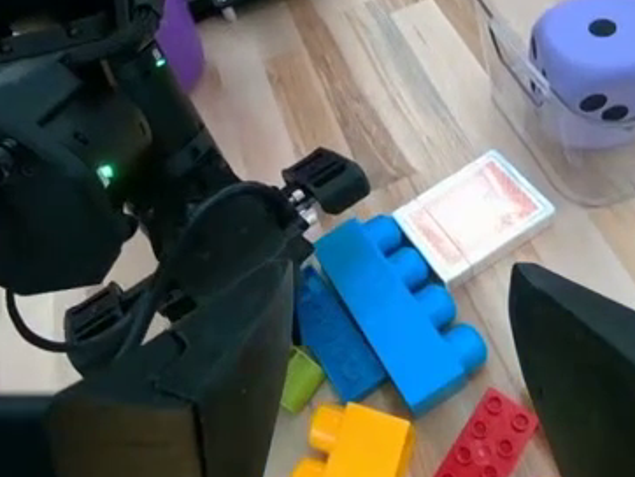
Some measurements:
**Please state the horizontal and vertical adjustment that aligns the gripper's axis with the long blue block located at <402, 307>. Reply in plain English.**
Move 1 inch to the right and 5 inches down.

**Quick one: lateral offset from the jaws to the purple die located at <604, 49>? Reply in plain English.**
From here, 6 inches to the right.

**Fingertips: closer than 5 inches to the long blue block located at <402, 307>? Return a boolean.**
False

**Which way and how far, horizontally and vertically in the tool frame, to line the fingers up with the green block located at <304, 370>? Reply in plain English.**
To center the green block located at <304, 370> on the tool axis, the gripper moves 2 inches to the left and 7 inches down.

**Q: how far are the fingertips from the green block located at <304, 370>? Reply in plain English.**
Roughly 11 inches.

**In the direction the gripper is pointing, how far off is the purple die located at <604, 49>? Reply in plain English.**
Approx. 11 inches.

